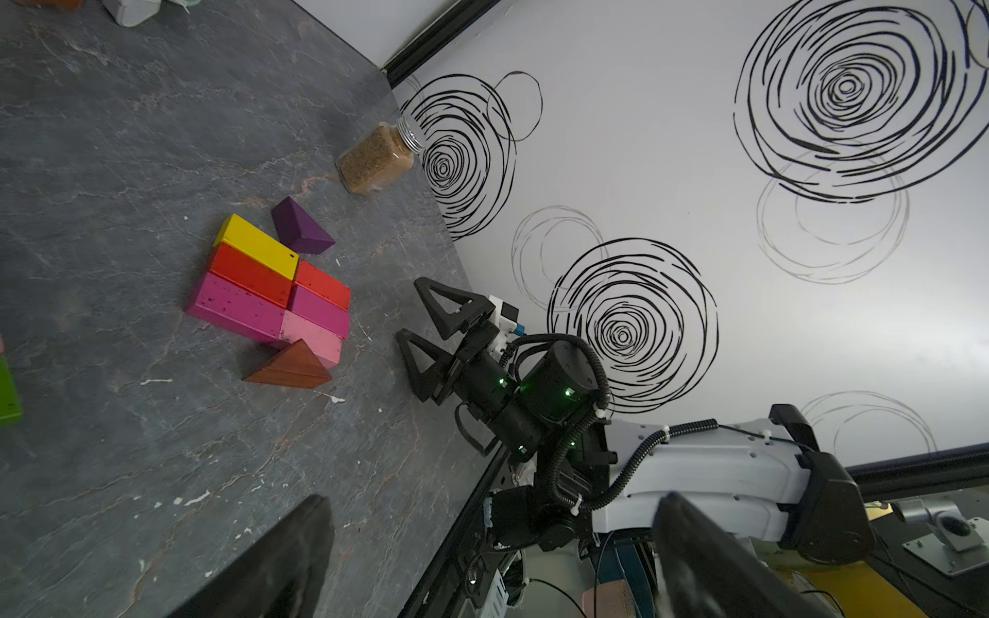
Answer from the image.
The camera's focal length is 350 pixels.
Q1. How far forward is the yellow wooden brick at pixel column 238, row 233, measured from the fingertips along where the gripper points? Report lengths in centimeters. Reply in plain English.
A1. Along the tool axis, the yellow wooden brick at pixel column 238, row 233 sits beyond the tool tip by 22.2 centimeters.

Q2. How much approach distance remains between the fingertips and the rectangle at pixel column 221, row 303? Report lengths in centimeters. Reply in plain English.
A2. The approach-axis offset between the TCP and the rectangle at pixel column 221, row 303 is 16.8 centimeters.

Q3. how far from the pink brick at pixel column 321, row 340 are the gripper tips right now
Report lengths in centimeters. Reply in plain English.
A3. The gap from the gripper tips to the pink brick at pixel column 321, row 340 is around 27.9 centimeters.

Q4. Gripper needs to go left or right to reach the rectangle at pixel column 221, row 303? Reply in plain English.
A4. In this image, the rectangle at pixel column 221, row 303 sits on the gripper's left.

Q5. left shift needed to align gripper with the yellow wooden brick at pixel column 238, row 233?
A5. yes

Q6. Homework: in the wrist camera image, how far above or below the gripper axis is the yellow wooden brick at pixel column 238, row 233? Report lengths in centimeters. Reply in plain English.
A6. In the gripper frame, the vertical correction needed to align with the yellow wooden brick at pixel column 238, row 233 is 1.4 centimeters up.

